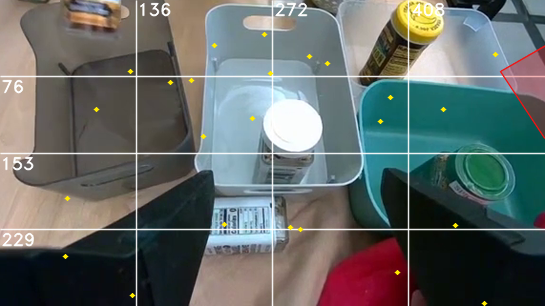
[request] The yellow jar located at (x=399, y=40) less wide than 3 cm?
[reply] No
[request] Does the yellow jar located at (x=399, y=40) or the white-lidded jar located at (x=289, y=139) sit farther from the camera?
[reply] The yellow jar
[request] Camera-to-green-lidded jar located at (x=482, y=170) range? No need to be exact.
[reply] Approximately 23 cm
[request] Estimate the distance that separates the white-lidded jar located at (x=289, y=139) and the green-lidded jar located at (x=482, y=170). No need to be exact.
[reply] Approximately 15 cm
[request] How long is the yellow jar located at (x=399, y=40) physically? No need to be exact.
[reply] Approximately 11 cm
